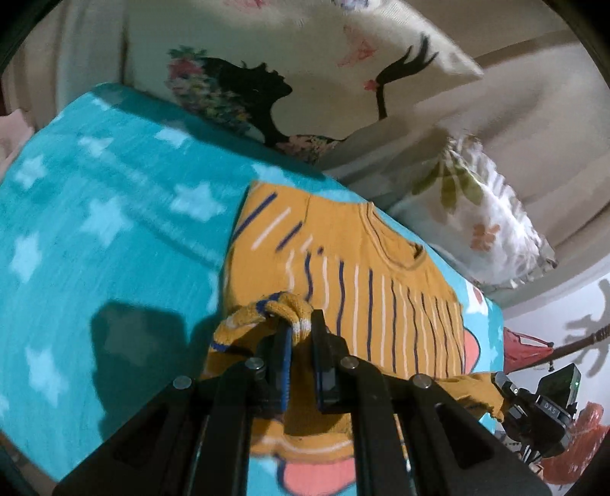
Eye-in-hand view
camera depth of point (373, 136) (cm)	31.0
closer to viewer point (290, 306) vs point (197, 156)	point (290, 306)
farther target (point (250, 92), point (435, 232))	point (435, 232)
